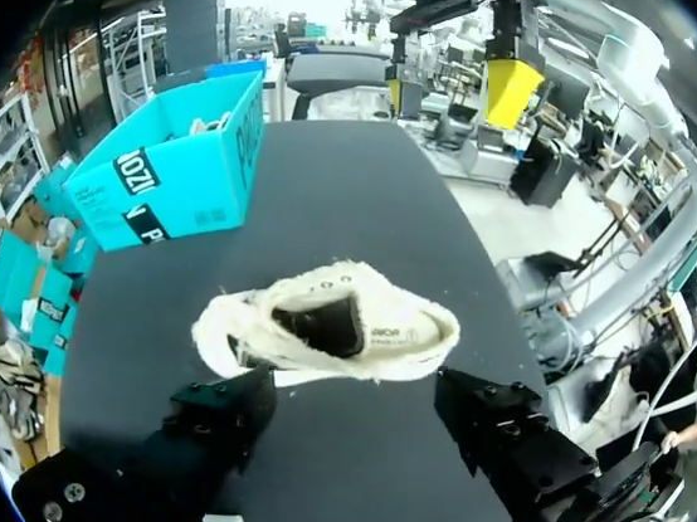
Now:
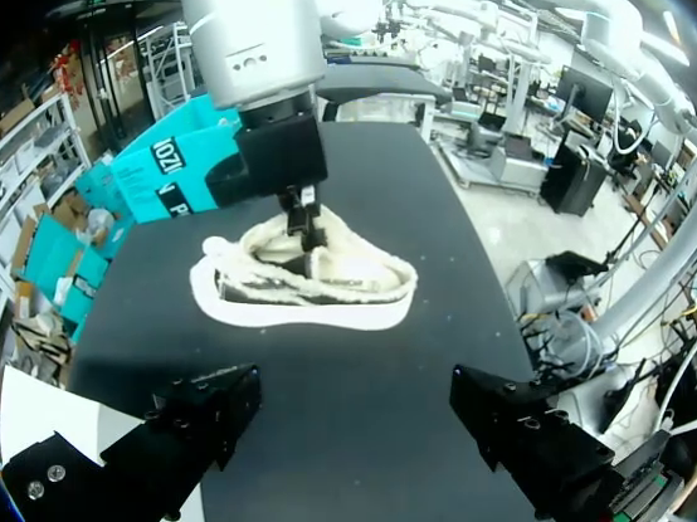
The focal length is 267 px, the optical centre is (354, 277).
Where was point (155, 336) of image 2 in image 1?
[154, 404]
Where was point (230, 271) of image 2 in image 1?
[251, 338]
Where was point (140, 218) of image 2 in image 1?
[106, 245]
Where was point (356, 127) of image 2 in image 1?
[339, 127]
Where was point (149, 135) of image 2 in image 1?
[111, 143]
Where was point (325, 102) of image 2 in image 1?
[296, 94]
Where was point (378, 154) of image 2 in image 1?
[371, 161]
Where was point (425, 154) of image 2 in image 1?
[420, 161]
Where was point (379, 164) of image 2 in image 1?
[375, 174]
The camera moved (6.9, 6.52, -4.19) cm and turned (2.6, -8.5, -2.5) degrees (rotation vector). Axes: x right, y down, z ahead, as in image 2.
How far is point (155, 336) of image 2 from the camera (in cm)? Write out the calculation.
In image 1: (154, 404)
Lens distortion: too large to triangulate
Estimated depth ≈ 27.6 cm
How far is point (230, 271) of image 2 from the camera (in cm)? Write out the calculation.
In image 1: (251, 338)
Lens distortion: too large to triangulate
Estimated depth ≈ 25.4 cm
